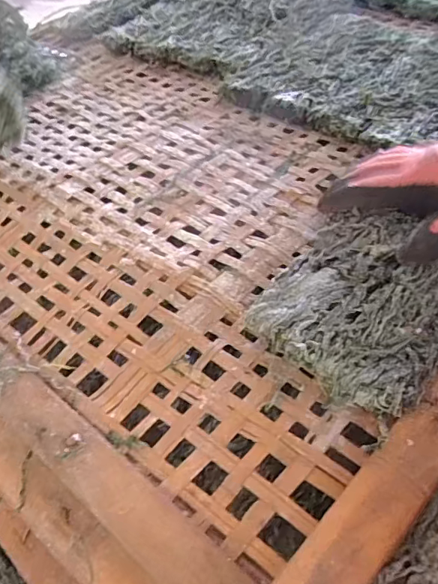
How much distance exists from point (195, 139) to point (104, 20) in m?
0.344

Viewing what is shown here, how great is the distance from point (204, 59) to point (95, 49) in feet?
0.568

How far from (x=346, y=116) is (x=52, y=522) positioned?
44.4 centimetres

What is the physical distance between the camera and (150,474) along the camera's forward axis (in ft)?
0.849

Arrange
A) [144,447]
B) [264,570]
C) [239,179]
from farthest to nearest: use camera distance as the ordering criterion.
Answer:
[239,179], [144,447], [264,570]

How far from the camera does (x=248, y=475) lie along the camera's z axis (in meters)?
0.253

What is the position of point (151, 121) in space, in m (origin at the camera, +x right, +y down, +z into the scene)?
(-0.074, -0.177, 0.528)

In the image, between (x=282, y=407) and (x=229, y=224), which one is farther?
(x=229, y=224)

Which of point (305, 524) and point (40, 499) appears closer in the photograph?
point (305, 524)

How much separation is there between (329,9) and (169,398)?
23.55 inches

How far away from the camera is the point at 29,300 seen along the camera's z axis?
0.361m

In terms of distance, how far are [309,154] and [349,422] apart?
0.293m

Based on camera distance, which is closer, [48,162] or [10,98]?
[10,98]

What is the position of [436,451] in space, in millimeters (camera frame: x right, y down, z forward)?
(122, 91, 247)

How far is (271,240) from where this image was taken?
1.248ft

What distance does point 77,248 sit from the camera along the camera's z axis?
1.272ft

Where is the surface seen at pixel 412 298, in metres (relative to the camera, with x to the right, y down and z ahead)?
(0.129, 0.007, 0.307)

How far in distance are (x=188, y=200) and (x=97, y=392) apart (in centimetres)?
19.4

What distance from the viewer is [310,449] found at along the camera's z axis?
0.260 m

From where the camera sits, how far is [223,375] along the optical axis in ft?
0.971

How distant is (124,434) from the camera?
0.908 ft

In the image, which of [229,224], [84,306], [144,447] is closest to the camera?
[144,447]

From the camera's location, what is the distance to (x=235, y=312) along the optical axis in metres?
0.329
